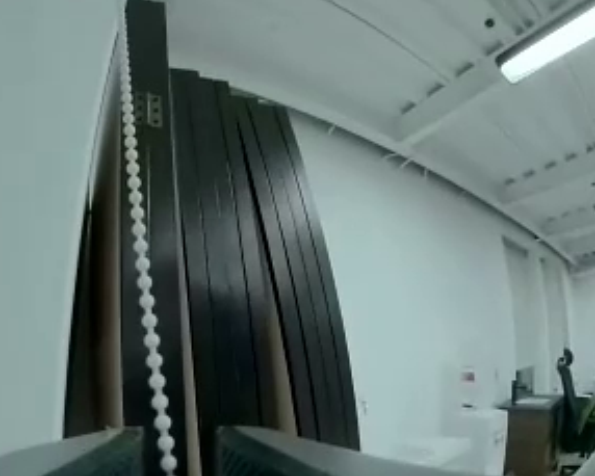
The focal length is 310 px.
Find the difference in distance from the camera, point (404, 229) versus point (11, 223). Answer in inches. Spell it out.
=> eighty-nine inches
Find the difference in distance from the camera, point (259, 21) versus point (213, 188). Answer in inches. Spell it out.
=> forty-two inches
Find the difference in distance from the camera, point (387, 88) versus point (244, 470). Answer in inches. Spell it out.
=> eighty-one inches
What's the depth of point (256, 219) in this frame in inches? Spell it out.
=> twenty-one inches
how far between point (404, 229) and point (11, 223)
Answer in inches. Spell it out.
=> ninety-seven inches
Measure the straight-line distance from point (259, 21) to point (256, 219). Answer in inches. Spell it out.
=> sixty inches
